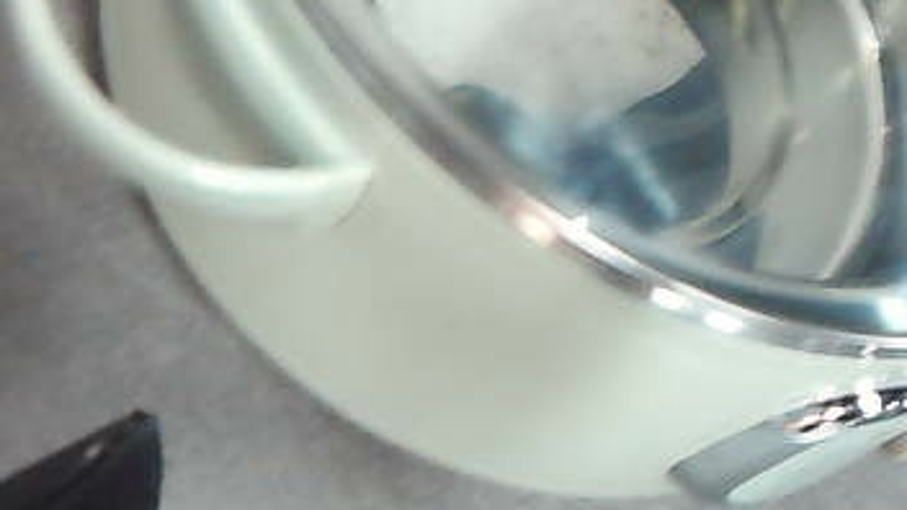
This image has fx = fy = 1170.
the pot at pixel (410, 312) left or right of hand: left
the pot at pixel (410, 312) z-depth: 22 cm
